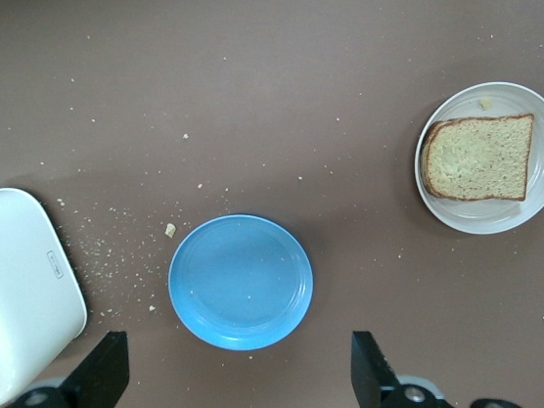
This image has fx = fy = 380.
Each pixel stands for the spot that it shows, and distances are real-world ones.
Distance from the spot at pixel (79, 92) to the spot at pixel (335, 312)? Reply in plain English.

Straight-line distance, the spot at pixel (335, 312) to the spot at pixel (79, 92): 18.3 inches.

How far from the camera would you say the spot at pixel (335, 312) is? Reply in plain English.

The camera's distance to the spot at pixel (335, 312) comes out to 21.9 inches.

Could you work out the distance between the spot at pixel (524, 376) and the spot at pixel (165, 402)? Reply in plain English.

The spot at pixel (165, 402) lies at a distance from the spot at pixel (524, 376) of about 21.6 inches.

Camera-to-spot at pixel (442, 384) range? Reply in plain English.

The range from the camera to the spot at pixel (442, 384) is 22.9 inches.

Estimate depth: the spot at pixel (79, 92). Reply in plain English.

Along the camera's viewing axis, the spot at pixel (79, 92) is 19.2 inches out.

